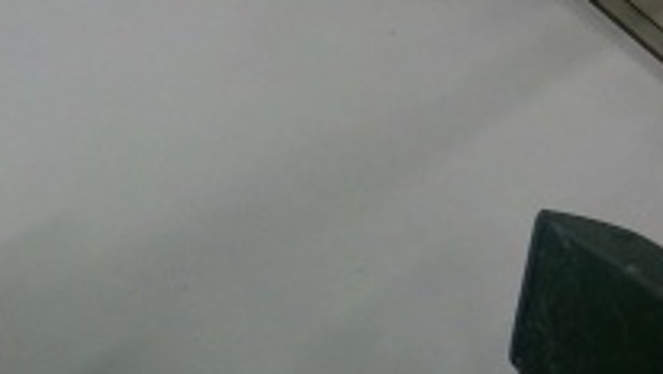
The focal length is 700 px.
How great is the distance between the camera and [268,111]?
15.0cm

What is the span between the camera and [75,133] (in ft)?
0.455

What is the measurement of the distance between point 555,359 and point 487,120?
0.070 meters

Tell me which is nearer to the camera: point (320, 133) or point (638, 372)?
point (638, 372)

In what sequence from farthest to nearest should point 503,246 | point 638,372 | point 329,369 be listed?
1. point 503,246
2. point 329,369
3. point 638,372

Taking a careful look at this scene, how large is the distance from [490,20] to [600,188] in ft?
0.156

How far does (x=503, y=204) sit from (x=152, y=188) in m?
0.069

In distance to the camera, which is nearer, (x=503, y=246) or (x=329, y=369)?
(x=329, y=369)

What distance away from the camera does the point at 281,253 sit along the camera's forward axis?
0.131 m

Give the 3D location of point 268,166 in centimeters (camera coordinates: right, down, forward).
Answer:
(-1.3, -0.4, 14.2)

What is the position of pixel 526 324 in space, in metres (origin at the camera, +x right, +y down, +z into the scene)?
(0.027, 0.019, 0.103)

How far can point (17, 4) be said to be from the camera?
0.155m

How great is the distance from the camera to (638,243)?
0.312 feet

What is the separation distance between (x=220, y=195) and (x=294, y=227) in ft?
0.052

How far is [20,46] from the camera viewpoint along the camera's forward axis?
149 mm

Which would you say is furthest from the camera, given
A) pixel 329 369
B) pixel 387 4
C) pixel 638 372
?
pixel 387 4

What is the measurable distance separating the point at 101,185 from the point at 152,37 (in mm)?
41

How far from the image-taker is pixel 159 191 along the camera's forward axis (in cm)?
13.4

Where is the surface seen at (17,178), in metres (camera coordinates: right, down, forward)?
(-0.062, -0.002, 0.131)

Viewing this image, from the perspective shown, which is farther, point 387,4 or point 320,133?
point 387,4

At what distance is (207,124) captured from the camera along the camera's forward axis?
0.477 ft

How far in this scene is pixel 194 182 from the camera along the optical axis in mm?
137
